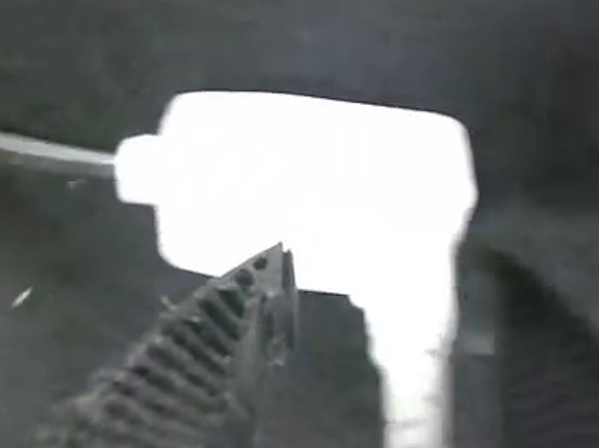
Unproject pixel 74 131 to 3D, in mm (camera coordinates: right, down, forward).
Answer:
(-40, -17, 137)

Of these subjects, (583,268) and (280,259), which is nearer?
(280,259)

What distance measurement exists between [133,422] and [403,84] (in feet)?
0.228

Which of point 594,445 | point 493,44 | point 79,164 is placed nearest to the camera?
point 594,445

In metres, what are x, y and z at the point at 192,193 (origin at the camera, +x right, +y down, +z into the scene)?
(-0.019, -0.005, 0.132)

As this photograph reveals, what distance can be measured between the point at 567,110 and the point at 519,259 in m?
0.035

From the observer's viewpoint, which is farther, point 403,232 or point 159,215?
point 159,215

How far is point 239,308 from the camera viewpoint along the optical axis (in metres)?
0.114

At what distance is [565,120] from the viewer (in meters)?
0.129

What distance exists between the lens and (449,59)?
0.403 feet

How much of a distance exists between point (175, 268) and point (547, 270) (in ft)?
0.251

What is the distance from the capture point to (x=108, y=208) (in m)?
0.148

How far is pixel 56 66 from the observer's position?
12.9 cm

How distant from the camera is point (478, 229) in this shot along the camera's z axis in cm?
14.6

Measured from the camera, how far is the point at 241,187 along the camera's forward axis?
0.129 metres

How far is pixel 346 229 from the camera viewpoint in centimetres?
12.8
